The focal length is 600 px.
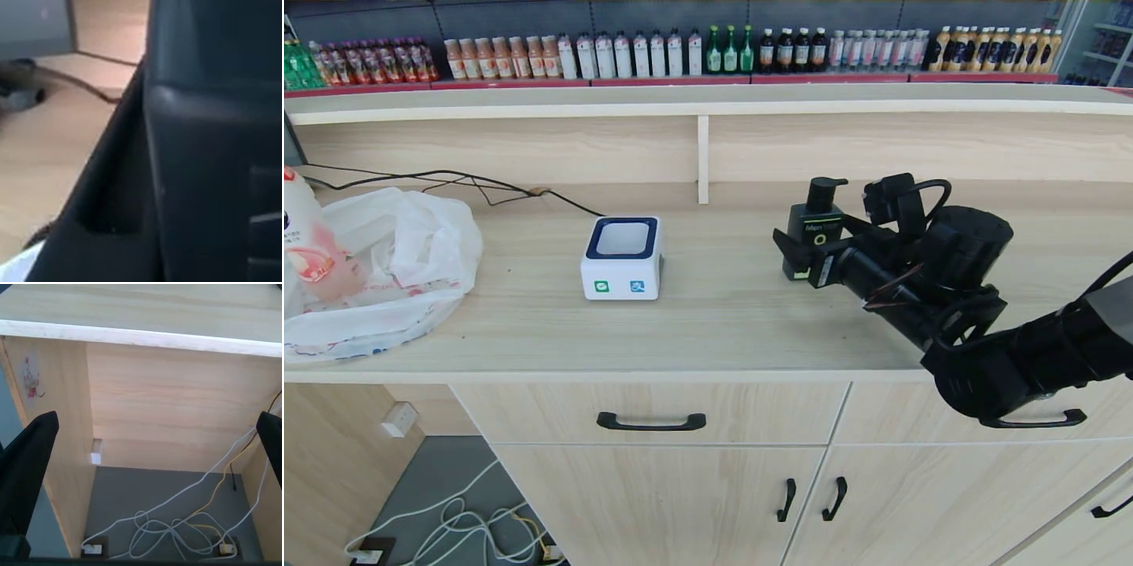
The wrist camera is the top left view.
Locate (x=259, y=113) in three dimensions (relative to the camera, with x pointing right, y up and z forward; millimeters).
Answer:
(11, 2, 53)

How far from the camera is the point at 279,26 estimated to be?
2.24 inches

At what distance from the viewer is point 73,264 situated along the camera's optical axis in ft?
0.257

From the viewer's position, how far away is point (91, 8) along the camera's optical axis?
2.140ft

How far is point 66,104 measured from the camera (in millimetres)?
656

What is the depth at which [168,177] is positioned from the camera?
0.199 feet

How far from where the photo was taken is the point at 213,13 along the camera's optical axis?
0.194ft

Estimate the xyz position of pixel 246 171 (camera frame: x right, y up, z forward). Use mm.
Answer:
(11, -3, 58)

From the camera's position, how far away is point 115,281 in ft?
0.248

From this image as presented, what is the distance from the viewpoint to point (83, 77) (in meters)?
0.698

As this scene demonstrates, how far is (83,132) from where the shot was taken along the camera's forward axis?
60.0cm

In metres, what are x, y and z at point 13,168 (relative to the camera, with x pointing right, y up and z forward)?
(-0.110, -0.023, 0.563)
